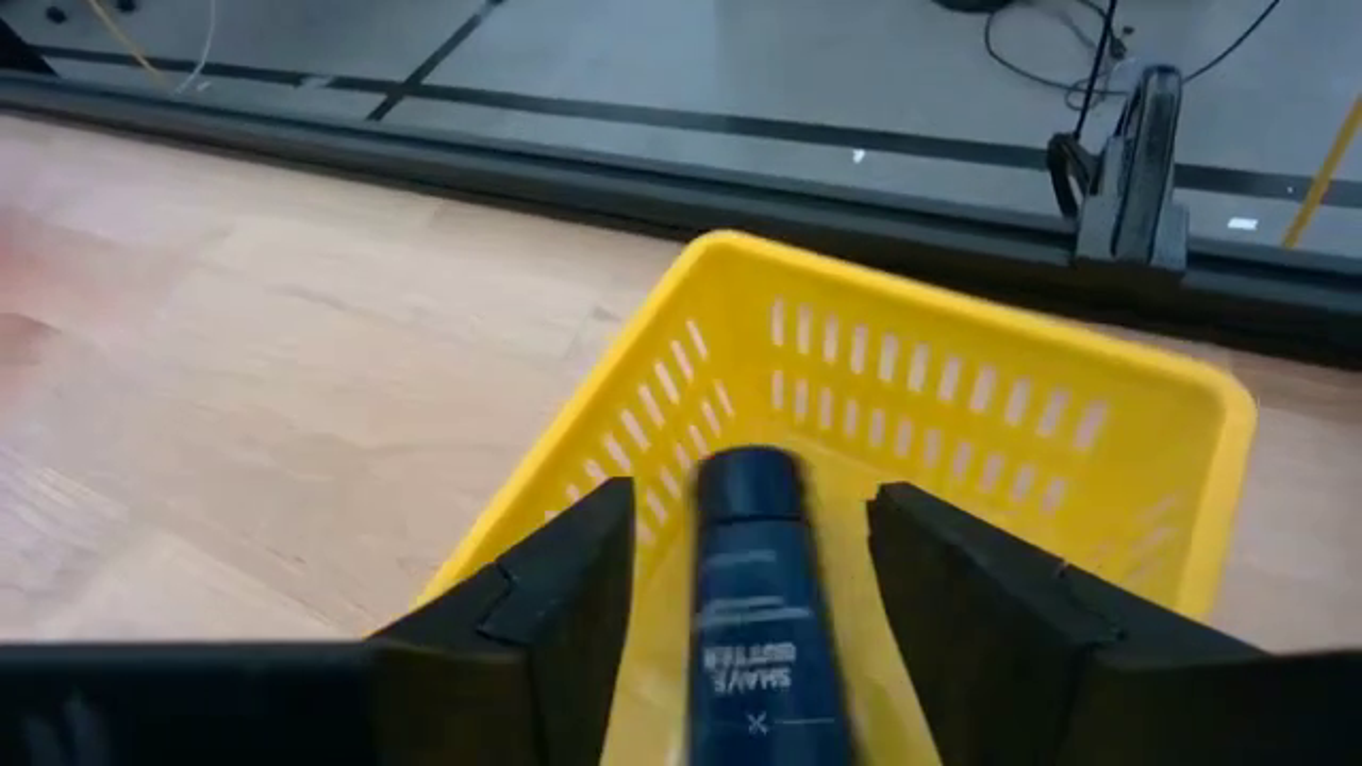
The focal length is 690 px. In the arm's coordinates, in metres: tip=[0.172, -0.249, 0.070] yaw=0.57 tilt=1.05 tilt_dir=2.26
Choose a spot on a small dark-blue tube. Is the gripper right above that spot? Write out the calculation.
Small dark-blue tube: pixel (750, 564)
Where the gripper would land: (776, 597)
Gap right in the picture ≈ -0.005 m
Gap up in the picture ≈ 0.007 m
Picture right, in the arm's axes = (cos(yaw), sin(yaw)) = (cos(0.57), sin(0.57)) = (0.842, 0.540)
Picture up, in the arm's axes = (-sin(yaw), cos(yaw)) = (-0.540, 0.842)
Move = gap right × picture right + gap up × picture up = -0.005 × (0.842, 0.540) + 0.007 × (-0.540, 0.842) = (-0.008, 0.003) m
Target = tip + move = (0.172, -0.249) + (-0.008, 0.003) = (0.164, -0.246) m
Length of the move = √((-0.008)² + 0.003²) = 0.009 m
Lined up (within 0.02 m)? 0.009 < 0.02, so yes
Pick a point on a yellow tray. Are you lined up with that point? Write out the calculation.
Yellow tray: pixel (1001, 405)
Where the gripper would land: (776, 597)
Gap right in the picture ≈ 0.052 m
Gap up in the picture ≈ 0.037 m
Picture right, in the arm's axes = (cos(yaw), sin(yaw)) = (cos(0.57), sin(0.57)) = (0.842, 0.540)
Picture up, in the arm's axes = (-sin(yaw), cos(yaw)) = (-0.540, 0.842)
Move = gap right × picture right + gap up × picture up = 0.052 × (0.842, 0.540) + 0.037 × (-0.540, 0.842) = (0.024, 0.059) m
Target = tip + move = (0.172, -0.249) + (0.024, 0.059) = (0.196, -0.190) m
Length of the move = √(0.024² + 0.059²) = 0.064 m
Lined up (within 0.02 m)? 0.064 ≥ 0.02, so no
